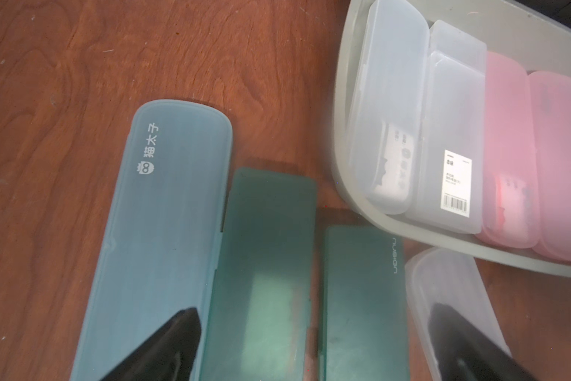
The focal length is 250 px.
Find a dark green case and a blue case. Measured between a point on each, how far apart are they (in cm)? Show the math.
Dark green case: at (363, 311), depth ≈ 19.3 cm
Blue case: at (167, 215), depth ≈ 18.3 cm
Gap across the image ≈ 16.2 cm
Depth gap = 19.3 − 18.3 = 1.0 cm
Total distance = √(gap across the image² + depth gap²) = √(16.2² + 1.0²) = 16.2 cm
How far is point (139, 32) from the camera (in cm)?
22.6
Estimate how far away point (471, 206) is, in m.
0.24
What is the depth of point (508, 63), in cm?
30.6
